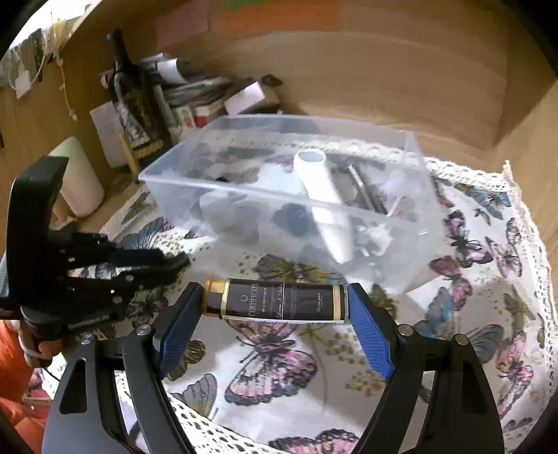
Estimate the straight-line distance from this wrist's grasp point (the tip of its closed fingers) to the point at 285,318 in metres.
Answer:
0.026

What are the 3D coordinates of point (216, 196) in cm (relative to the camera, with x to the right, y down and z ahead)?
(-4.2, -2.6, 15.4)

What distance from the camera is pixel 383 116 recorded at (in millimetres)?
300

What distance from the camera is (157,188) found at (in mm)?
182

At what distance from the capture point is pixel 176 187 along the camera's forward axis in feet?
0.552

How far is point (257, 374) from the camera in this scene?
0.124 m

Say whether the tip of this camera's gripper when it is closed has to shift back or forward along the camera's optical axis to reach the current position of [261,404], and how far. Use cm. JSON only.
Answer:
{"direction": "back", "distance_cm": 2.1}

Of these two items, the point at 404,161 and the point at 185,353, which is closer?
the point at 185,353

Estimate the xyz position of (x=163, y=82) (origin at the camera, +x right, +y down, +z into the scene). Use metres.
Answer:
(-0.191, -0.258, 0.269)

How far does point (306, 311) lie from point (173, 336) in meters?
0.066

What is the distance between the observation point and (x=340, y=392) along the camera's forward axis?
108mm

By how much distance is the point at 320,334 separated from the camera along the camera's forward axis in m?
0.139

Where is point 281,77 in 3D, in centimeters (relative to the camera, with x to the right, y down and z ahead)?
(1.4, -27.7, 31.4)

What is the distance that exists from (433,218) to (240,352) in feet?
0.514

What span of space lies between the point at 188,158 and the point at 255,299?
20.3 cm

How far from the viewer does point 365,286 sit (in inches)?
6.30

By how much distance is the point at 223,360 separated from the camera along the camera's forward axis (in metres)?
0.132

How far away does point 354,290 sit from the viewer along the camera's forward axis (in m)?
0.102

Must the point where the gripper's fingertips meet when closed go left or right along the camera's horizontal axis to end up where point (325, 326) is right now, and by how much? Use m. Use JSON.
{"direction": "right", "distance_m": 0.036}

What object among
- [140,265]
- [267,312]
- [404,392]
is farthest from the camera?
[140,265]

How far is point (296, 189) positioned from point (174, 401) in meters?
0.246

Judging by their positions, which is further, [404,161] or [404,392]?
[404,161]

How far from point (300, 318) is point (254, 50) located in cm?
41.4

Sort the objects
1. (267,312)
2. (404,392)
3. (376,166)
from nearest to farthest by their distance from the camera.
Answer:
1. (404,392)
2. (267,312)
3. (376,166)

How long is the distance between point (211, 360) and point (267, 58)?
1.423 feet

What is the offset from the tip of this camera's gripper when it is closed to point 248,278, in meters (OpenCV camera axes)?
(-0.023, 0.002, 0.049)

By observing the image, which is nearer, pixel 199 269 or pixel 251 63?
pixel 199 269
